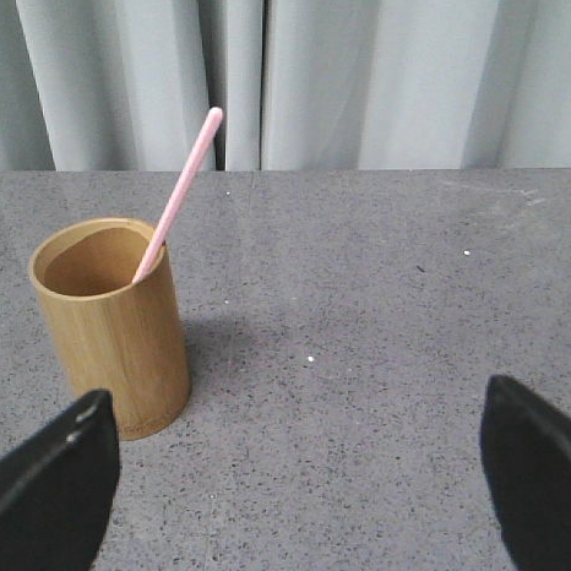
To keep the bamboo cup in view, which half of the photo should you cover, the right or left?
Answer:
right
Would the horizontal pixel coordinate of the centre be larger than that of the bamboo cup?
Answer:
yes
